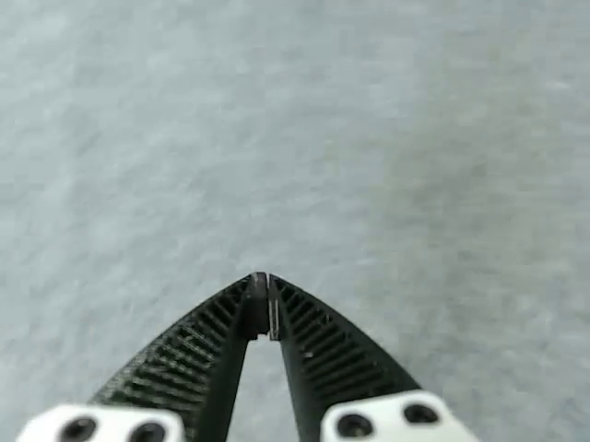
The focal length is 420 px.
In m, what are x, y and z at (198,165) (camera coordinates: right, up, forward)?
(-0.057, 0.034, 0.280)

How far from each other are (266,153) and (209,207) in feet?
0.174

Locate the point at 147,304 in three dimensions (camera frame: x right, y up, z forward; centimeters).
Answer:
(-8.8, -5.7, 27.2)

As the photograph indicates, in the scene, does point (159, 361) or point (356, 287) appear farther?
point (356, 287)

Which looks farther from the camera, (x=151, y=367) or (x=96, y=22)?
(x=96, y=22)

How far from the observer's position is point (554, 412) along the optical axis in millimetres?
282

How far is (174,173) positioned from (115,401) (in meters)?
0.214

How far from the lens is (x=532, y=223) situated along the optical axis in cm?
28.7

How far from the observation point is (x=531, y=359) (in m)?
0.282

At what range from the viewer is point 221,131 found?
0.281m

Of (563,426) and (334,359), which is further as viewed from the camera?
(563,426)

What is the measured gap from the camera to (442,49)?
0.953 feet

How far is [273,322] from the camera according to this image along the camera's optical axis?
0.116m

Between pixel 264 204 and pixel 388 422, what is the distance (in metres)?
0.215

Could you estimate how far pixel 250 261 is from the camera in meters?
0.278

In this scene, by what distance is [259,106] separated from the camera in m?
0.283

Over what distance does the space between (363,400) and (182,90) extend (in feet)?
0.815

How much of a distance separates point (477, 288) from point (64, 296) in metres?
0.270

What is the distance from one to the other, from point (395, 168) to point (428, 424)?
0.226 metres

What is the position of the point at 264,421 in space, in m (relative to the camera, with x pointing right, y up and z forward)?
(-0.013, -0.133, 0.272)

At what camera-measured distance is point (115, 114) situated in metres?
0.279
